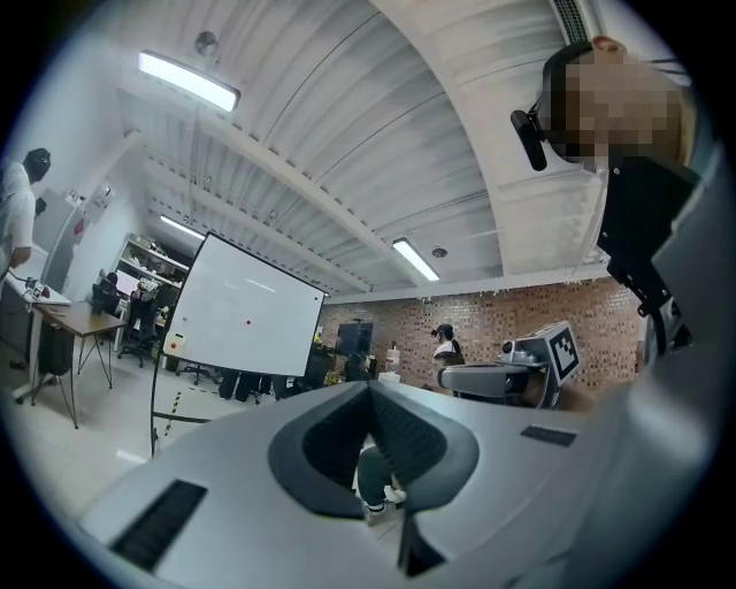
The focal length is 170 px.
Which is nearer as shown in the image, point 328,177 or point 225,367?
point 225,367

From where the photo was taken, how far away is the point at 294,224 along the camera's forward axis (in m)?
2.903

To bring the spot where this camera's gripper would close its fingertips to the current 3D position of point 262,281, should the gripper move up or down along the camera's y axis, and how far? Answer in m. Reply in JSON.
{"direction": "up", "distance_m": 0.114}

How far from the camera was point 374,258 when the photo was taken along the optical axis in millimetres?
3581

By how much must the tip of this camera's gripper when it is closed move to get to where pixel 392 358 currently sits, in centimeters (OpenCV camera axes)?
(45.4, 135.2, 320.4)

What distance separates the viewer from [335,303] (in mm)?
5591

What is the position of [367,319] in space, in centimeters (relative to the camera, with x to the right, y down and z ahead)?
(-5.8, 82.1, 454.7)

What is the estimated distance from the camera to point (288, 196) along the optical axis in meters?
2.258

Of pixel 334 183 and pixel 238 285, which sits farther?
pixel 334 183

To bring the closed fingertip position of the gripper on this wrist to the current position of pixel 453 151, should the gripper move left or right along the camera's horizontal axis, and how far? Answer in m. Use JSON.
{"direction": "right", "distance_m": 0.818}

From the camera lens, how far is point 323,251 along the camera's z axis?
3.670 meters

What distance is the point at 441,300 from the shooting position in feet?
11.354

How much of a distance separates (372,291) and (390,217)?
8.948ft

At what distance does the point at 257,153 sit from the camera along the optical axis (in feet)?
4.683

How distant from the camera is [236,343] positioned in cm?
111.8

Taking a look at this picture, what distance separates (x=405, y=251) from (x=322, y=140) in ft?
5.478

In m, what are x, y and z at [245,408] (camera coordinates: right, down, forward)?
(-1.754, 1.710, 1.850)

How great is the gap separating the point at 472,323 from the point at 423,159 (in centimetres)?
276.3

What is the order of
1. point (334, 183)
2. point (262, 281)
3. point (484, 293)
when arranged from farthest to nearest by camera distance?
point (484, 293) > point (334, 183) > point (262, 281)

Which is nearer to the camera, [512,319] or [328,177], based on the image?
[328,177]

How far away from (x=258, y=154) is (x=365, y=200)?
1.427 meters

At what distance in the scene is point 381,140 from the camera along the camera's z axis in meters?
1.397

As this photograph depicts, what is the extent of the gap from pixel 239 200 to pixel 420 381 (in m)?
4.684

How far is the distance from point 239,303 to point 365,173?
72.87 inches

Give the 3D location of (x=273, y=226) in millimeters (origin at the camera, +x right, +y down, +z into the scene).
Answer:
(-1868, -1208, 3007)

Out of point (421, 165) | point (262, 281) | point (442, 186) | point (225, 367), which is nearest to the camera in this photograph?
point (225, 367)

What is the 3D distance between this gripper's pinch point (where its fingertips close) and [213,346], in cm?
148.4
